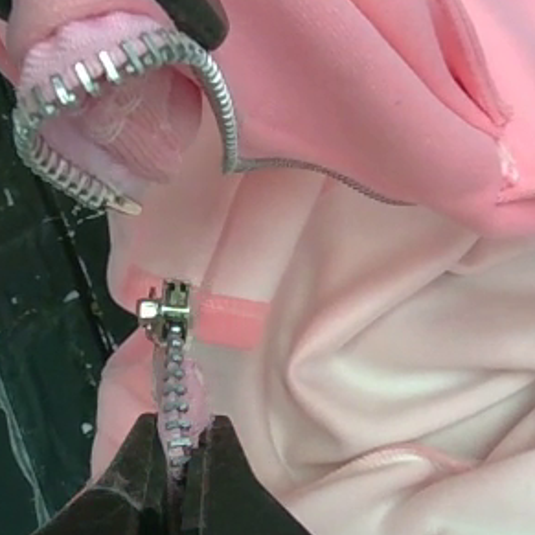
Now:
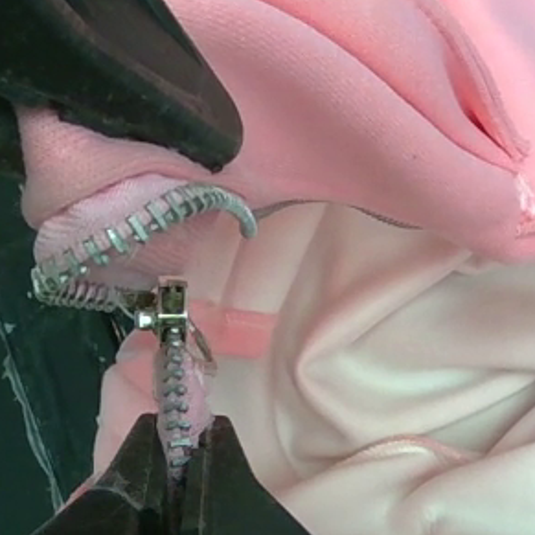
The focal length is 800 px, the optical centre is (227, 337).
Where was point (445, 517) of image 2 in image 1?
[445, 529]
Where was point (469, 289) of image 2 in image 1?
[463, 290]
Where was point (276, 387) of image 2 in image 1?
[269, 393]
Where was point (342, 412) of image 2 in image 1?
[336, 416]
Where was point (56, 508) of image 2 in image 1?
[44, 515]
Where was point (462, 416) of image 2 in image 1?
[458, 420]
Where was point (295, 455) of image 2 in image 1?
[289, 462]
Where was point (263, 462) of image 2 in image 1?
[260, 466]
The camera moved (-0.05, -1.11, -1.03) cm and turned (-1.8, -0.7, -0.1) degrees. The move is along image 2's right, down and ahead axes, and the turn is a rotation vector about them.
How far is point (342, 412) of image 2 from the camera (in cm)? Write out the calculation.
Match in image 1: (336, 416)
Lens distortion: small
Without the rotation = (336, 416) rotated by (1.8, 0.7, 0.1) degrees = (346, 391)
Disparity in y = 391 - 412 = -21 px
Pixels from centre = 391 - 337 = 54 px
Depth = (focal length * move down - pixels from centre * move ahead) / disparity = (800 * (-1.11) - 54 * (-1.03)) / (-21) = (-888 - (-55.62)) / (-21) = -832.38 / (-21) = 39.6 cm
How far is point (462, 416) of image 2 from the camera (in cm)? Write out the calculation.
Match in image 1: (458, 420)
Lens distortion: small
Without the rotation = (458, 420) rotated by (1.8, 0.7, 0.1) degrees = (468, 395)
Disparity in y = 395 - 416 = -21 px
Pixels from centre = 395 - 337 = 58 px
Depth = (focal length * move down - pixels from centre * move ahead) / disparity = (800 * (-1.11) - 58 * (-1.03)) / (-21) = (-888 - (-59.74)) / (-21) = -828.26 / (-21) = 39.4 cm
